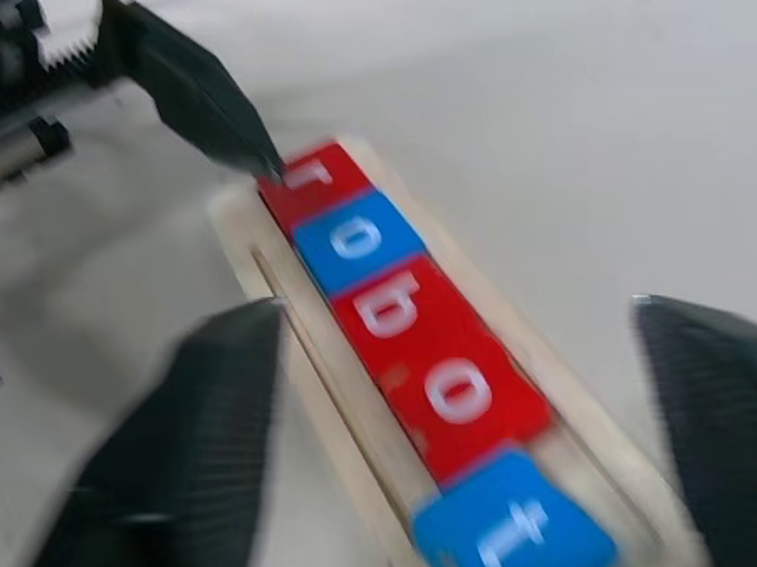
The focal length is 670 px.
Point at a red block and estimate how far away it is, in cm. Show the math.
Position in the image: (324, 178)
Endpoints: (270, 211), (353, 161)
Span in the image = sqrt((353 - 270)^2 + (211 - 161)^2) = 97 px
True span: about 3.1 cm
Distance from the camera = focal length * true span / span in the image = 670 * 3.1 / 97 = 21.4 cm
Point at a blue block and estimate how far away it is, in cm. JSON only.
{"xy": [507, 542], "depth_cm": 12.6}
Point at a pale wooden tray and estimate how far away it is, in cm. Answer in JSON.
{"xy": [584, 455], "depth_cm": 14.6}
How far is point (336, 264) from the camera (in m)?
0.186
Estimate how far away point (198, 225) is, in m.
0.223
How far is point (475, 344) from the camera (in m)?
0.164
